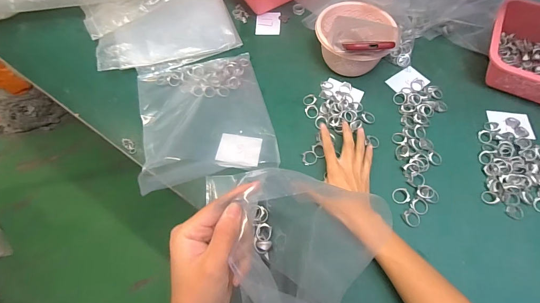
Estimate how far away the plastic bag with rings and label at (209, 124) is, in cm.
54.1
